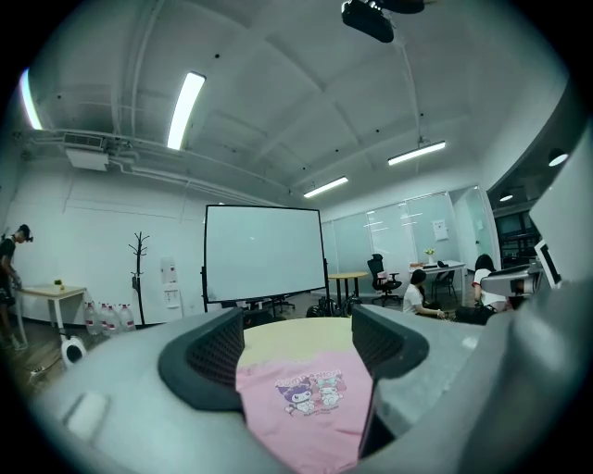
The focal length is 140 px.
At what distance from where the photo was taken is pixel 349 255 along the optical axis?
393.5cm

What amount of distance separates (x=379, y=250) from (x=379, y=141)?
2657 millimetres

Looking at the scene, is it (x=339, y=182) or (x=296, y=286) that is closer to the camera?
(x=296, y=286)

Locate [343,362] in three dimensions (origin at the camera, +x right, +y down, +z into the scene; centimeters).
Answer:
(16.3, 44.7, 39.9)

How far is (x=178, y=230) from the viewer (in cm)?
230.1

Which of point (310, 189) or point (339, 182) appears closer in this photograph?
point (339, 182)

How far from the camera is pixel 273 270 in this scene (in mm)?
1307

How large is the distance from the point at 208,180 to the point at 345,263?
165.00 inches

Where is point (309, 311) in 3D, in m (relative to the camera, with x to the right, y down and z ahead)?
(0.183, 1.138, 2.069)

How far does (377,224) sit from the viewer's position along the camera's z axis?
3482 mm

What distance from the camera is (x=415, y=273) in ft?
5.468

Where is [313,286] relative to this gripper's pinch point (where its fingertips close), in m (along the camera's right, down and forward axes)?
(0.154, 0.444, 1.327)

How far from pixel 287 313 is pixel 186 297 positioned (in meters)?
2.082

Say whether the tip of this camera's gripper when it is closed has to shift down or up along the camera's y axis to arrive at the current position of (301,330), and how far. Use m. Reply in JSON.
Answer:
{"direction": "down", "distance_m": 0.468}

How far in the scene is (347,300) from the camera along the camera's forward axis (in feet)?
7.628

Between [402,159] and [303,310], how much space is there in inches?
149.19

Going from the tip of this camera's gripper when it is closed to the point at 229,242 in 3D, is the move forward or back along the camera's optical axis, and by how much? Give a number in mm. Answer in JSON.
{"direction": "forward", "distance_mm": 1082}

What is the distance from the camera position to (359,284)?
12.007 ft

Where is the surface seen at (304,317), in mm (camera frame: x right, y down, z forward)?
(120, 1553, 2596)

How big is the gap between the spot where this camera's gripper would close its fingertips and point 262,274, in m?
1.233

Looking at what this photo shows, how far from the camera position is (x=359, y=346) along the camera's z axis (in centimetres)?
7.5

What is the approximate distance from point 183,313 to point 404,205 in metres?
5.474

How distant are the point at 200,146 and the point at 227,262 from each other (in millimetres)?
2999

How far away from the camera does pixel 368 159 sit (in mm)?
3188

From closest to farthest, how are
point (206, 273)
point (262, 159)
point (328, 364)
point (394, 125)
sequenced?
point (328, 364) → point (206, 273) → point (394, 125) → point (262, 159)

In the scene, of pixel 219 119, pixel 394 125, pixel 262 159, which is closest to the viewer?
pixel 219 119

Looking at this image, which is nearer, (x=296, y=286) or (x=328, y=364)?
(x=328, y=364)
